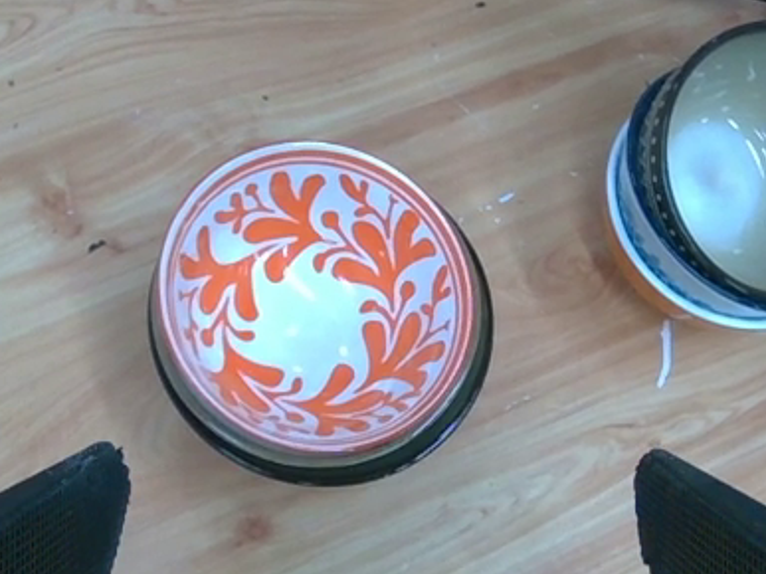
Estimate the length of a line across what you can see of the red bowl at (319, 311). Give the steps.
Actual span ≈ 12.4 cm
Edge pixels: (245, 466), (393, 169)
Apparent span = √((393 − 245)² + (466 − 169)²) = 332 px
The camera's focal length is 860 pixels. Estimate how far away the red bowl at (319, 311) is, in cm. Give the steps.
Distance = focal length × actual span / apparent span = 860 × 12.4 / 332 = 32.1 cm
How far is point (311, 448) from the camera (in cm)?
29.6
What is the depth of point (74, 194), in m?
0.391
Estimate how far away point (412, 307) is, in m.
0.341
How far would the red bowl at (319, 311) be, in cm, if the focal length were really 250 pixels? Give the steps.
Distance = focal length × actual span / apparent span = 250 × 12.4 / 332 = 9.3 cm
